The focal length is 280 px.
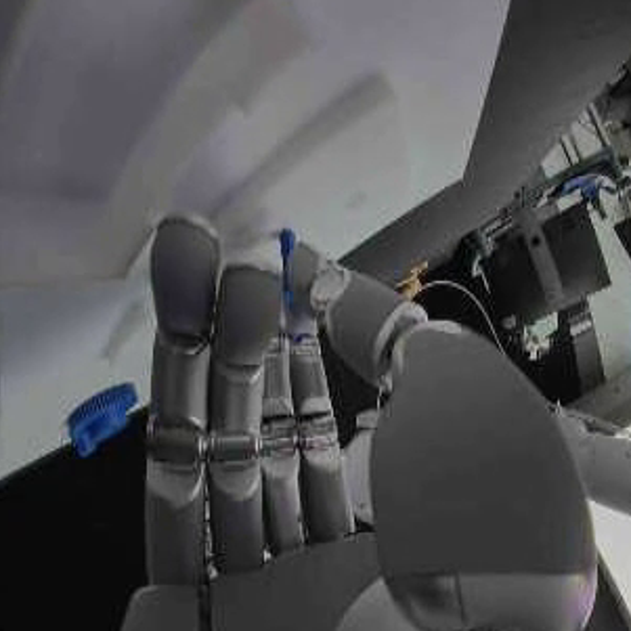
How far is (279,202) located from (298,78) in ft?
0.174

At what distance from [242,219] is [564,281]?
1.159 metres

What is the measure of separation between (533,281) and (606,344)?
2099mm

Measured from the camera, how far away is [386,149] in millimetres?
124

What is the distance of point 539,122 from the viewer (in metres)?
0.161

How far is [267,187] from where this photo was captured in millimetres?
107

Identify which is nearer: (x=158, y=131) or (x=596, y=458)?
(x=158, y=131)

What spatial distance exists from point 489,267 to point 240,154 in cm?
117.8

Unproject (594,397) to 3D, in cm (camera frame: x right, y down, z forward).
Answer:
(255.5, 49.9, 170.9)

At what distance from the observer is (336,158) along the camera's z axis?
0.113 meters

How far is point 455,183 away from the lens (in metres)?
0.225

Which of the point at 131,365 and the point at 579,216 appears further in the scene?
the point at 579,216

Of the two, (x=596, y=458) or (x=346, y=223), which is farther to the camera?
(x=596, y=458)

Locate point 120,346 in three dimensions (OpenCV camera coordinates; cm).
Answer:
(-11.4, 1.0, 14.4)

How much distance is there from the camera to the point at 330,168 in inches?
4.61

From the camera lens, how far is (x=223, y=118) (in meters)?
0.068

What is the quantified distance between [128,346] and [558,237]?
120.8 centimetres

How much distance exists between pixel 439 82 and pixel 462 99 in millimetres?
24

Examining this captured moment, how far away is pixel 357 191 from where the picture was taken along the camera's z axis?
14.9 cm

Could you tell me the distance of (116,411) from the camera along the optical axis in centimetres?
18.6

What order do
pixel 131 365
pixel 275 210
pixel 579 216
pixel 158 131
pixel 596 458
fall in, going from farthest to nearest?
pixel 579 216, pixel 596 458, pixel 131 365, pixel 275 210, pixel 158 131

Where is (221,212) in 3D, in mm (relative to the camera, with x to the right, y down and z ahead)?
(-36, -32, 104)

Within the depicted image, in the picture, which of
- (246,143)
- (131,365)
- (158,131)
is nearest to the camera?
(158,131)
